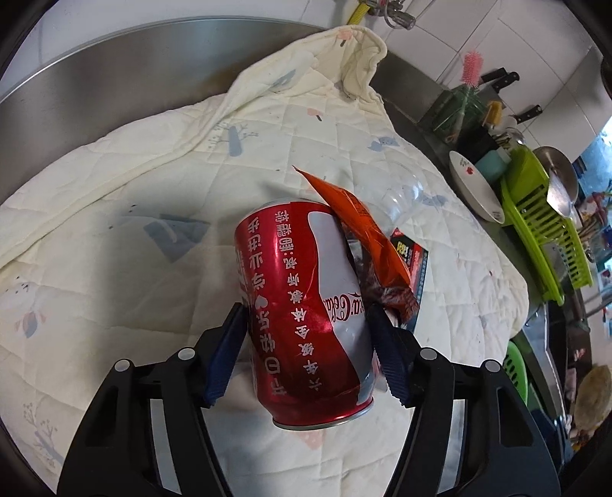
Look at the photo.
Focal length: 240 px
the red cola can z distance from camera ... 9 centimetres
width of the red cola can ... 5 centimetres
